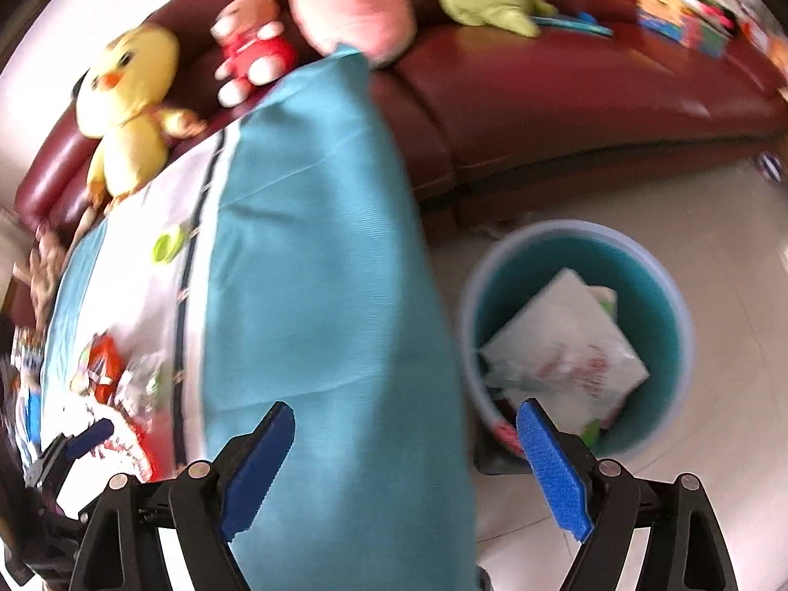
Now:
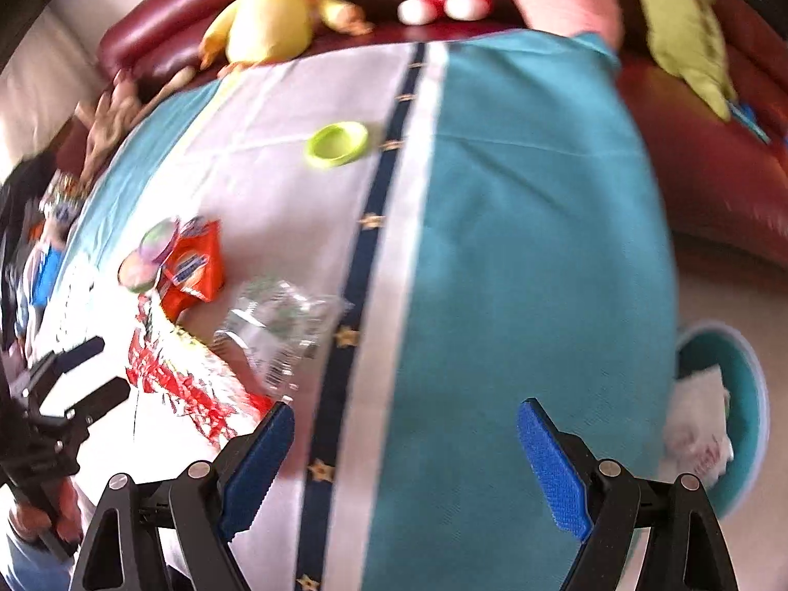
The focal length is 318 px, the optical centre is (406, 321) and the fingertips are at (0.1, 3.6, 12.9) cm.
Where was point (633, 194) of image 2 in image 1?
[354, 168]
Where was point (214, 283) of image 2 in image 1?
[114, 370]
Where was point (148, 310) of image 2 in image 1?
[90, 404]
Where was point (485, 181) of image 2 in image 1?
[243, 229]
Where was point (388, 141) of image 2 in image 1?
[193, 229]
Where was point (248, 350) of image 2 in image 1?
[128, 402]
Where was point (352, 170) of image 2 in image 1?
[176, 261]
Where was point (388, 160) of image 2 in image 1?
[192, 245]
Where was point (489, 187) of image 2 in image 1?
[244, 233]
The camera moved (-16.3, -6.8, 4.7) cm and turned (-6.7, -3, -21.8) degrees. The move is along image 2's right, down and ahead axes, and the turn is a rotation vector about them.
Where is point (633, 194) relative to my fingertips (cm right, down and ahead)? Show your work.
In image 1: (354, 168)
Lens distortion: too large to triangulate
Depth ≈ 19.9 cm
Right of the camera ≈ 19.0 cm
Down from the camera ≈ -10.6 cm
Offset = (right, down, depth) - fingertips = (19.0, -10.6, 19.9) - (0.1, 3.6, 12.9) = (18.9, -14.2, 7.0) cm
Would closing now pinch that exact spot? no
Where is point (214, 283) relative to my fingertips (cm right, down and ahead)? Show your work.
In image 1: (114, 370)
Lens distortion: too large to triangulate
Depth ≈ 20.7 cm
Right of the camera ≈ -14.5 cm
Down from the camera ≈ -2.9 cm
Offset = (right, down, depth) - fingertips = (-14.5, -2.9, 20.7) - (0.1, 3.6, 12.9) = (-14.6, -6.5, 7.8) cm
Would closing now pinch that exact spot? no
